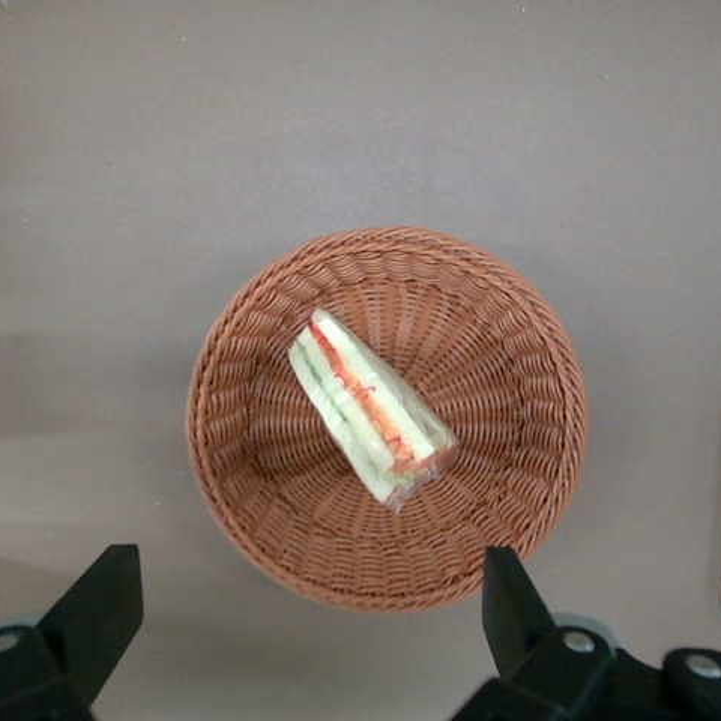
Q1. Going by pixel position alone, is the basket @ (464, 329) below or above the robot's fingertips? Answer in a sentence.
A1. The basket @ (464, 329) appears above the robot's fingertips in the image.

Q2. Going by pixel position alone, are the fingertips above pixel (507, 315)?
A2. No.

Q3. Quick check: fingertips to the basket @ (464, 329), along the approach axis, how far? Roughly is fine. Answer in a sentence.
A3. Ignoring sideways offset, the basket @ (464, 329) is ahead of the fingertips along the tool axis by 301 mm.

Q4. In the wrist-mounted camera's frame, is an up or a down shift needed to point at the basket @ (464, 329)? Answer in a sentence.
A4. To face the basket @ (464, 329) head-on, the arm should shift in its camera frame up.

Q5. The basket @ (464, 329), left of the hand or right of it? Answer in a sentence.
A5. The side of the gripper that the basket @ (464, 329) is on is the right.

